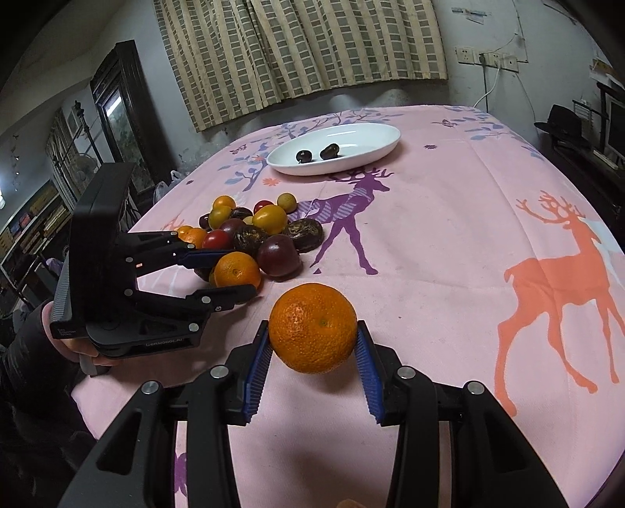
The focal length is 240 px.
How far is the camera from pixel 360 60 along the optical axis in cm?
76.0

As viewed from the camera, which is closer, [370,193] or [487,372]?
[487,372]

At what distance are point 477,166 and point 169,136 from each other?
1.886m

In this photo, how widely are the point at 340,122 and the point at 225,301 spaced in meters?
0.607

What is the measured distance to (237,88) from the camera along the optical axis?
2.978 ft

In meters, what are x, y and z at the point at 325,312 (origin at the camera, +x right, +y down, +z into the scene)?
(0.005, 0.020, 0.106)

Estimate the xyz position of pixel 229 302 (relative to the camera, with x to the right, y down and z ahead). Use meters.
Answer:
(-0.068, 0.029, 0.184)

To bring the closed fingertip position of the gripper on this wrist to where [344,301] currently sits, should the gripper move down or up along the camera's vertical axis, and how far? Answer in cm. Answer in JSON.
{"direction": "up", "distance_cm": 1.9}

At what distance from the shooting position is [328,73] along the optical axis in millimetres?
873

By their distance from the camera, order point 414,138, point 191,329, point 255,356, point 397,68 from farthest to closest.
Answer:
point 397,68
point 414,138
point 191,329
point 255,356

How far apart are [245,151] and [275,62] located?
600 millimetres

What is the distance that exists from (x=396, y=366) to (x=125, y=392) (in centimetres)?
24.0

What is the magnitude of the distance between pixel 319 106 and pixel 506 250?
3.922ft

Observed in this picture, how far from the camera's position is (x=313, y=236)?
23.7cm

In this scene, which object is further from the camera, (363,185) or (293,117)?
(293,117)

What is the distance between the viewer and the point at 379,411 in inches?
2.50

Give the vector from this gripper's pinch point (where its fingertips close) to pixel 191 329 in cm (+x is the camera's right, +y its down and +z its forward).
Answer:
(-8.2, 0.5, 1.1)

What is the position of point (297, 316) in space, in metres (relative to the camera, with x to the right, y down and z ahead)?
(-0.007, 0.022, 0.104)

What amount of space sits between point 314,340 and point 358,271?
11.0 cm

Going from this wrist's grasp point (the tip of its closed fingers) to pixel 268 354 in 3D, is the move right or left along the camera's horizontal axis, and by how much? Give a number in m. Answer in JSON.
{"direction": "left", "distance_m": 0.022}

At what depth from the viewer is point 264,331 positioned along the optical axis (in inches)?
4.31

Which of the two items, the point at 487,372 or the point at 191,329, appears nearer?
the point at 487,372

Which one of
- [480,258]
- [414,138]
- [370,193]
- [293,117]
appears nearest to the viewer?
[480,258]

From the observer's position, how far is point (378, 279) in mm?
187

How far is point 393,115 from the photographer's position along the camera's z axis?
0.552 meters

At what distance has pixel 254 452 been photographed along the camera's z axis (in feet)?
0.362

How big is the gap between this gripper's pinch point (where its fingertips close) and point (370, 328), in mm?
48
